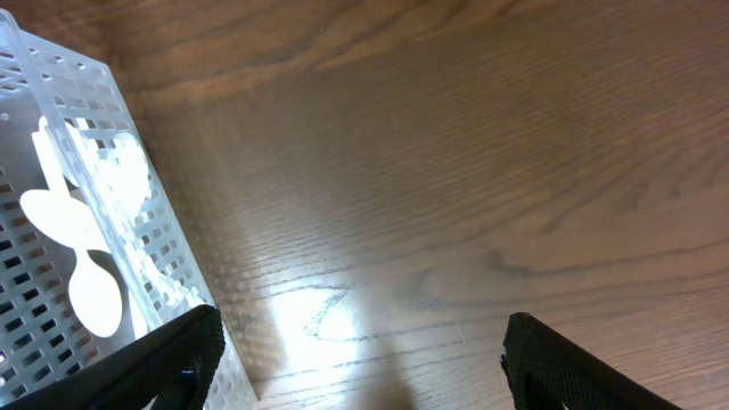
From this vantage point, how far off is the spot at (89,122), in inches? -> 9.0 in
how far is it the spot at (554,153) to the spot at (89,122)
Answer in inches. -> 13.2 in
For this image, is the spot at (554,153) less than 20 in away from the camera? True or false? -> True
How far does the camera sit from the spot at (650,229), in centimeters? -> 31.4 cm
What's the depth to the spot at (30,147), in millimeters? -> 283 mm
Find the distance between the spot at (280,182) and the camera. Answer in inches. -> 11.8 in
